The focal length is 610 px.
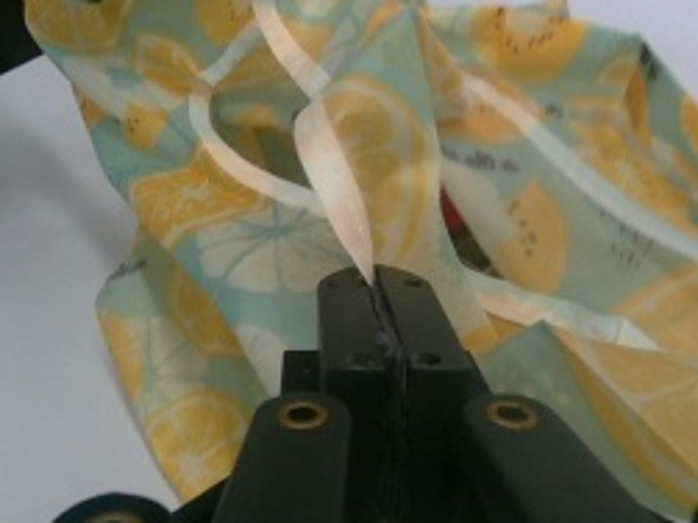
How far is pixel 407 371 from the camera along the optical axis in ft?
0.263

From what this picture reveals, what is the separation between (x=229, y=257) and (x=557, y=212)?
0.102m

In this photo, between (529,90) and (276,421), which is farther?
(529,90)

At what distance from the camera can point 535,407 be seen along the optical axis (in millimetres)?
75

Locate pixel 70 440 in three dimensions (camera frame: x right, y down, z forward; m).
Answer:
(-0.103, 0.066, 0.216)

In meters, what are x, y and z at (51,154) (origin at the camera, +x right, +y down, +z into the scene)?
(-0.173, -0.062, 0.344)

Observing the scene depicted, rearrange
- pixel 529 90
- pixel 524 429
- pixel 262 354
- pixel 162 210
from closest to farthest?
pixel 524 429
pixel 262 354
pixel 162 210
pixel 529 90

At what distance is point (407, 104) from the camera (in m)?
0.169

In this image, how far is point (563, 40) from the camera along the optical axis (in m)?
0.235

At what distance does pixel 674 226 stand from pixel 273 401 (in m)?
0.174

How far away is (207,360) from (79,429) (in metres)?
0.061

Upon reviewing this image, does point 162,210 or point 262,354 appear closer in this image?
point 262,354

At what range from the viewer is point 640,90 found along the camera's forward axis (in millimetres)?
231

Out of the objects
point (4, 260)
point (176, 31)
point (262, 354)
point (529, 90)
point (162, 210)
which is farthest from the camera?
point (4, 260)

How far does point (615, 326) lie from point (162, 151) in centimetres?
15.3

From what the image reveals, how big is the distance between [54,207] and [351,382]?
0.924ft

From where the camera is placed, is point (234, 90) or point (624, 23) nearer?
point (234, 90)

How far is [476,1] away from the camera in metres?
0.370

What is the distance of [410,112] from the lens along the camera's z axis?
0.552 feet

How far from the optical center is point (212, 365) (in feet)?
0.665

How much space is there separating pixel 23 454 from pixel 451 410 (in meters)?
0.198

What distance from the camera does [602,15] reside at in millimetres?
337

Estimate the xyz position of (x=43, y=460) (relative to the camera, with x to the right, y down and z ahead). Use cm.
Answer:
(-11.2, 7.3, 21.2)
